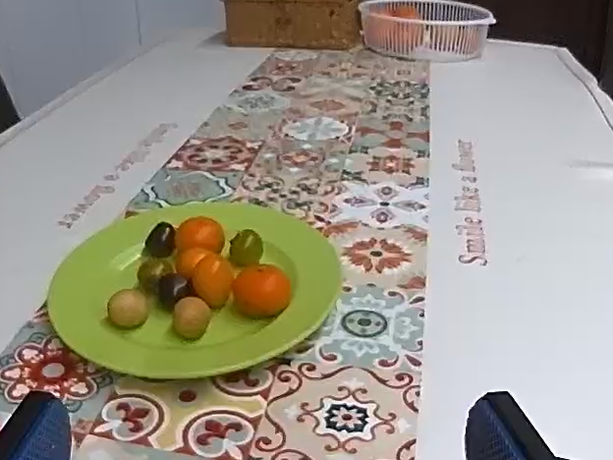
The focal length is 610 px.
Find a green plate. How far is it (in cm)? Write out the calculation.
Location: (103, 263)
Opposite edges: (49, 315), (340, 266)
Span in the image = √((340 - 49)² + (315 - 266)²) = 295 px
Physical span ≈ 21.8 cm
Depth = focal length × physical span / span in the image = 610 × 21.8 / 295 = 45.1 cm
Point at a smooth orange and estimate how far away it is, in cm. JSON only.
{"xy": [212, 277], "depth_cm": 42.4}
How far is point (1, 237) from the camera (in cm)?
55.5
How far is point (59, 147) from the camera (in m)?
0.744
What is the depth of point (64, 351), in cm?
40.9
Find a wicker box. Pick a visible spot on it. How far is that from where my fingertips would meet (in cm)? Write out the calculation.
Where the fingertips would meet: at (273, 395), depth ≈ 12.9 cm
Wicker box: at (261, 20), depth ≈ 112.5 cm
Ahead = object depth - fingertip depth = 112.5 - 12.9 = 99.6 cm
Right of the fingertips ≈ -1.5 cm
Down from the fingertips ≈ -43.9 cm
Straight-line distance = √(ahead² + right² + down²) = √(99.6² + (-1.5)² + (-43.9)²) = 108.9 cm
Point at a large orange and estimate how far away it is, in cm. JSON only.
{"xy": [196, 232], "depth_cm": 47.5}
